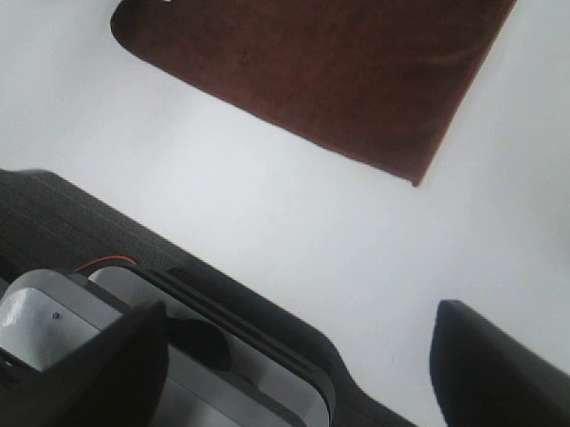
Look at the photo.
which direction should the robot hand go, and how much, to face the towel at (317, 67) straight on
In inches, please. 0.9 to the right, 1.6 up
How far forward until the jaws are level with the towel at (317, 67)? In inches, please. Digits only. 13.0
